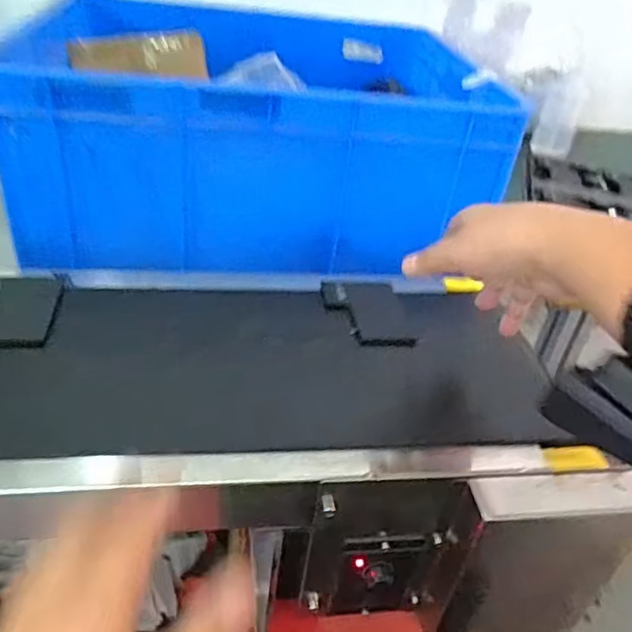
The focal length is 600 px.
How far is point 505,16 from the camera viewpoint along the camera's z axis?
1068mm

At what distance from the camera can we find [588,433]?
300 millimetres

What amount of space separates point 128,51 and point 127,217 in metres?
0.371

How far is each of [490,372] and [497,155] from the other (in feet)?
0.912

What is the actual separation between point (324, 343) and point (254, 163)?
0.761 ft

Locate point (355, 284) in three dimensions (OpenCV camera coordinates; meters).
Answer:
(0.037, -0.029, 0.572)

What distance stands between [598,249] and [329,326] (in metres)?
0.295

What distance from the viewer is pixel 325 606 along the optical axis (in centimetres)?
47.6

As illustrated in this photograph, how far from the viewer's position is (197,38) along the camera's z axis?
3.131 feet

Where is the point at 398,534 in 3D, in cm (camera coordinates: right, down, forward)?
(5.9, 15.8, 43.3)

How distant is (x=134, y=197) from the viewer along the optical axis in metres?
0.676

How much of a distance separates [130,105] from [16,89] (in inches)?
4.22

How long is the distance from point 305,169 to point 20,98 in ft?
0.975

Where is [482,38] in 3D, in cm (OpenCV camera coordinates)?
(28.9, -48.4, 107.6)

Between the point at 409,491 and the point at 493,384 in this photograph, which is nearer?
the point at 409,491

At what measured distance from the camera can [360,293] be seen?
0.573 meters

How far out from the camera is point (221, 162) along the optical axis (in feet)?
2.184

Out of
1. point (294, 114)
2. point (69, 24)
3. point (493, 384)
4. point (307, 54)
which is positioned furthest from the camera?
point (307, 54)

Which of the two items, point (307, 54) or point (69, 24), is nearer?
point (69, 24)

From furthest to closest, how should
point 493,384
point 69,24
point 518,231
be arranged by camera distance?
point 69,24
point 493,384
point 518,231

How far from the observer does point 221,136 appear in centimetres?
64.9

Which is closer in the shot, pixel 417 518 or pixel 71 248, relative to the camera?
pixel 417 518

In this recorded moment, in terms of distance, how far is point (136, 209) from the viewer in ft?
2.241
